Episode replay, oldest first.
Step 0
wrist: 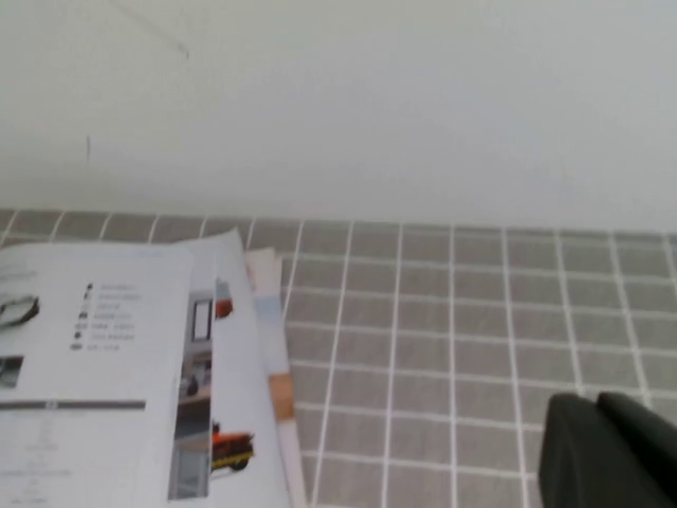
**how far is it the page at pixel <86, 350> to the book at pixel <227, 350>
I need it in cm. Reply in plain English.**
About 11.3cm, straight-line.

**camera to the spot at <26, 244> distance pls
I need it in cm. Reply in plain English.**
About 59.9cm from the camera.

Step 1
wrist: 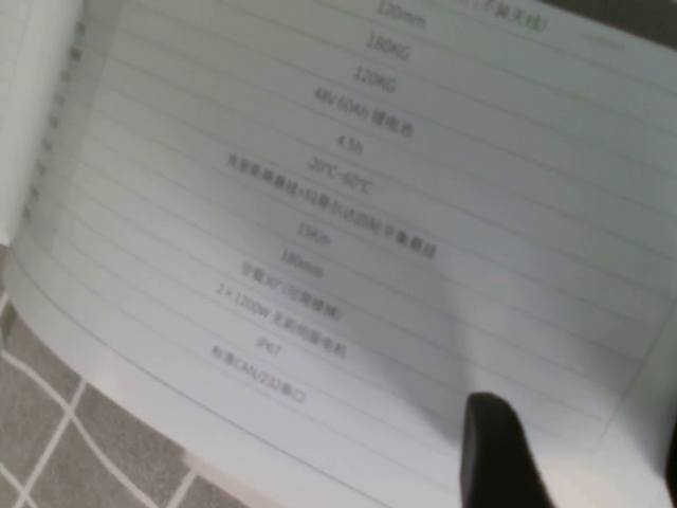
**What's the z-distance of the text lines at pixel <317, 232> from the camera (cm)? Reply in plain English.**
That's 14.5cm.

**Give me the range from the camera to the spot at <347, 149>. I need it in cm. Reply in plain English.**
I'd say 14.1cm.

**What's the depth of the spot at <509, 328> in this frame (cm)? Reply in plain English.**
About 13.5cm.

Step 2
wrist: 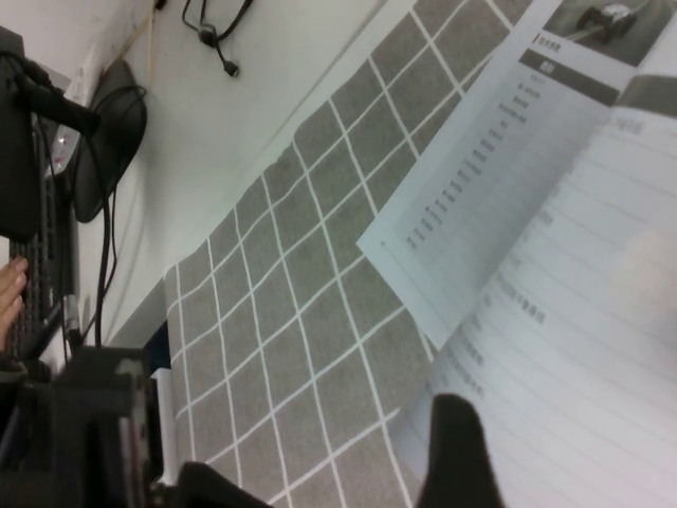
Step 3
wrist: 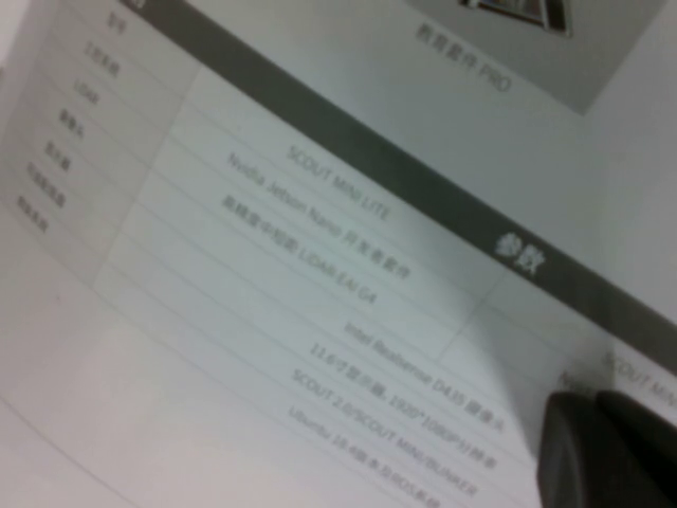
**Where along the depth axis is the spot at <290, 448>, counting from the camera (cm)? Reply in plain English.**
Somewhere near 13.5cm.

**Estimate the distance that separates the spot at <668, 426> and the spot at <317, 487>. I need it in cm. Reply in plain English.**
That's roughly 6.9cm.

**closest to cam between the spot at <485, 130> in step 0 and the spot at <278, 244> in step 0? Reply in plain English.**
The spot at <485, 130> in step 0.

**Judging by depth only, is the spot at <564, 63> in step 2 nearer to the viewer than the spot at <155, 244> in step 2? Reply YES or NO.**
YES

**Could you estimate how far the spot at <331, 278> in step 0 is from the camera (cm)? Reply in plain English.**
Its depth is about 58.1cm.

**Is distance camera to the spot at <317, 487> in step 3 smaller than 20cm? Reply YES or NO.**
YES

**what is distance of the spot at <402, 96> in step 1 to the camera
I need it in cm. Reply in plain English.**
About 13.7cm.

